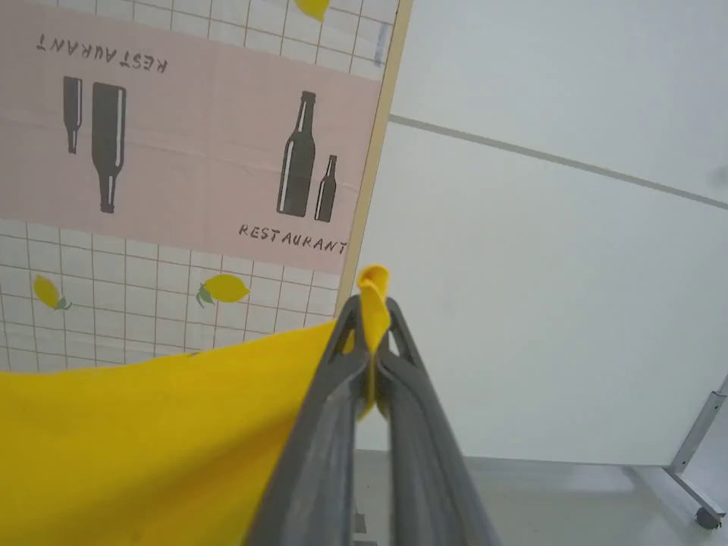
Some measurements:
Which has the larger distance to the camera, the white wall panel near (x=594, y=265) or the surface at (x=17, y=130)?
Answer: the white wall panel near (x=594, y=265)
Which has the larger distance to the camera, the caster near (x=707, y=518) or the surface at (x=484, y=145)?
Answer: the caster near (x=707, y=518)
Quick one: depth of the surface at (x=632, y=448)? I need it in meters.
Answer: 1.079 meters
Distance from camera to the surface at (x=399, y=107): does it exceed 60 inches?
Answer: nope
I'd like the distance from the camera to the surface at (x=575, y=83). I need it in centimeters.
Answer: 71.3 centimeters
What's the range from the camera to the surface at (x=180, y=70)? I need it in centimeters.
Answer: 51.9 centimeters
